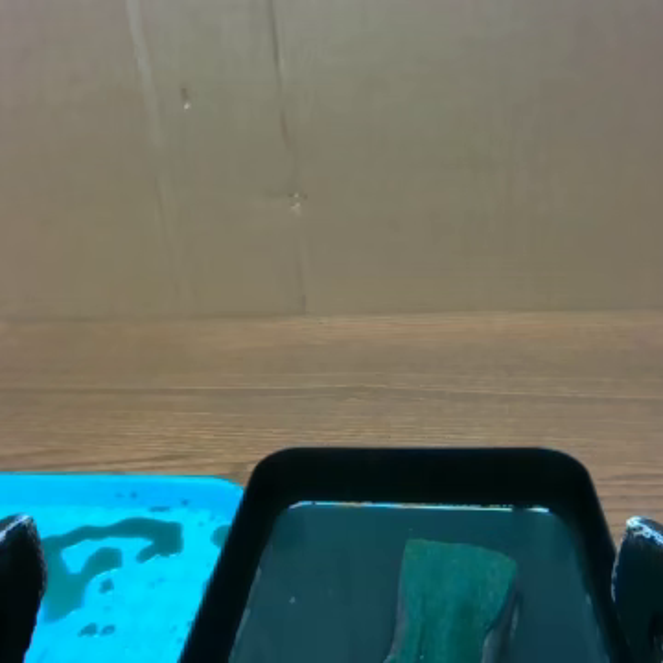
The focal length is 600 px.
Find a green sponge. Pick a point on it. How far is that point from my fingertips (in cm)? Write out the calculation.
Where the fingertips would meet: at (324, 548), depth ≈ 9.5 cm
Green sponge: at (455, 590), depth ≈ 30.6 cm
Forward = object depth - fingertip depth = 30.6 - 9.5 = 21.1 cm
Right of the fingertips ≈ 6.7 cm
Down from the fingertips ≈ 9.9 cm
Total distance = √(forward² + right² + down²) = √(21.1² + 6.7² + 9.9²) = 24.3 cm
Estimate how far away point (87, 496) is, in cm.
40.3
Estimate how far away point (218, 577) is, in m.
0.294
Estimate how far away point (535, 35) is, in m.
0.518
